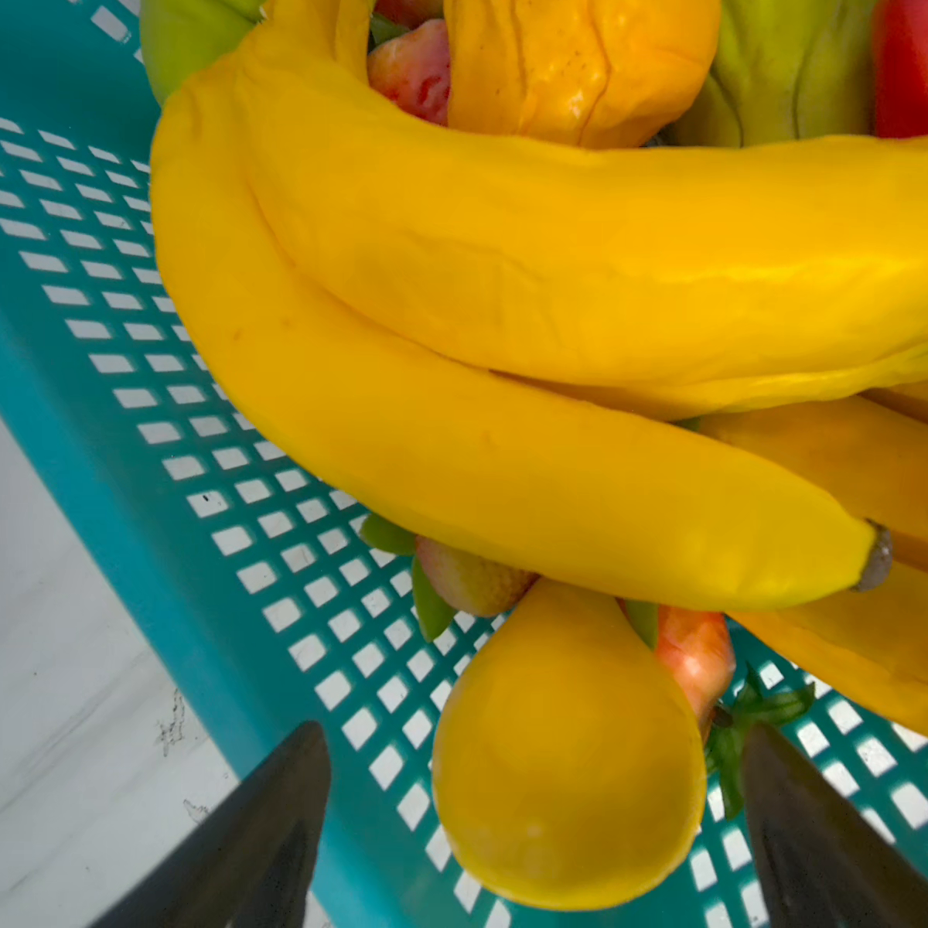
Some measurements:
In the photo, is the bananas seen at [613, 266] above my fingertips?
yes
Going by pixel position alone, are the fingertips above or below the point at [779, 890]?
above
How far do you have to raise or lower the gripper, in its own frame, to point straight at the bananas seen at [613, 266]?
up 3.0 inches
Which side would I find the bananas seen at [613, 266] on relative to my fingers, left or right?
right
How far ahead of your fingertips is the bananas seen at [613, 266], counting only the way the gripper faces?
approx. 1.0 inches
